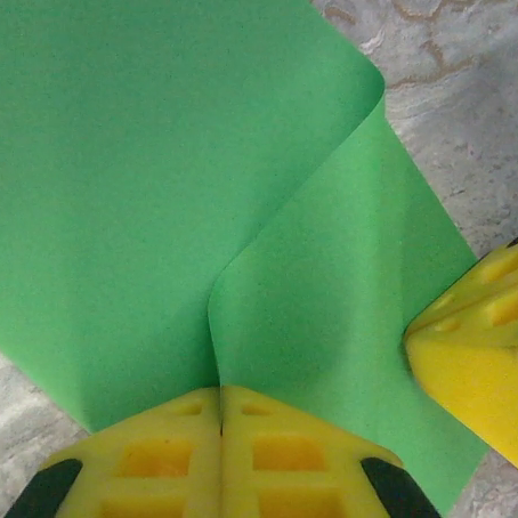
Prompt: Which way should the end effector shift to line up with the green sheet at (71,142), left or right?
Response: Left

Prompt: What depth would a depth sensor at the camera report for the green sheet? A rough figure will do.
Response: 0.08 metres

Prompt: To have my jaws aim straight at the green sheet, which way in my camera view: up or down?
Response: Up

